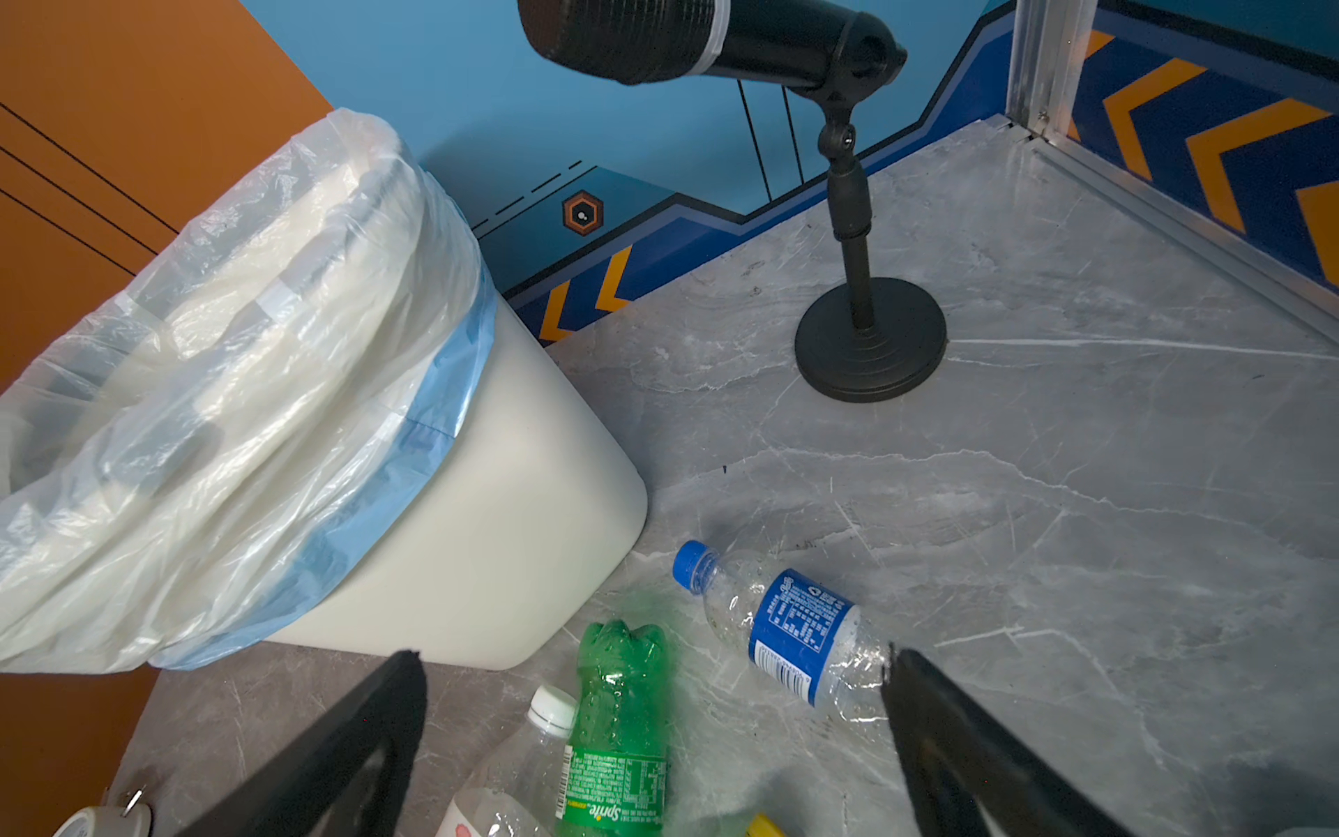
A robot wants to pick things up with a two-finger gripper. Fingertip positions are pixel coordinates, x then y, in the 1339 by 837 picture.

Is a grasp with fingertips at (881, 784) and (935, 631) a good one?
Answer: No

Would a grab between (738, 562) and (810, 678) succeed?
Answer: No

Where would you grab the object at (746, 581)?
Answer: [[741, 677], [798, 557]]

